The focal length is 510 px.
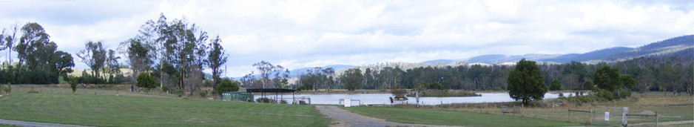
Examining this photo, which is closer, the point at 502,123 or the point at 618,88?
the point at 502,123

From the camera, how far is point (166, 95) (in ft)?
174

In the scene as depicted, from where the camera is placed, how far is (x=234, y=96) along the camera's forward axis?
50.7 meters

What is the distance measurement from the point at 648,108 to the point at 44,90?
5558 centimetres

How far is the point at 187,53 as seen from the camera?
7100 centimetres

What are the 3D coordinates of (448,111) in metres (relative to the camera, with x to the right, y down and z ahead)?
(7.51, 3.55, 37.31)

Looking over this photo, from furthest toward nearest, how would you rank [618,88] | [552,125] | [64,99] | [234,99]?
[618,88] → [234,99] → [64,99] → [552,125]

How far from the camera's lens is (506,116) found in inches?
1206

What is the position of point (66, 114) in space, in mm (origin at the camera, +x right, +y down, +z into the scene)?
(-12636, 2264, 22734)

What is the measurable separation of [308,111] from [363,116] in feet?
18.2

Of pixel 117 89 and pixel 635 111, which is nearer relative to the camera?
pixel 635 111

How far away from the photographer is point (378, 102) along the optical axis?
207 ft

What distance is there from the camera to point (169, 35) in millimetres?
71312

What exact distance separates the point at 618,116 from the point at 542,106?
1385 cm

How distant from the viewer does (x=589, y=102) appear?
52375mm

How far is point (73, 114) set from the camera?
73.8ft

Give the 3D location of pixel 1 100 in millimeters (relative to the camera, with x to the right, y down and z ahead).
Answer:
(-20443, 2191, 29922)

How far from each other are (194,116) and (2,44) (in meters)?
64.3

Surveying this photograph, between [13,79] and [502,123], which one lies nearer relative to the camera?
[502,123]

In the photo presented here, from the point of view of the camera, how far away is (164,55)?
73.2 metres

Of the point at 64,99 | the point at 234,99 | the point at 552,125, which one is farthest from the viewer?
the point at 234,99

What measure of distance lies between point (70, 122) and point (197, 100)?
23.2 metres

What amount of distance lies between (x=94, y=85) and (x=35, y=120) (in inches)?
2318
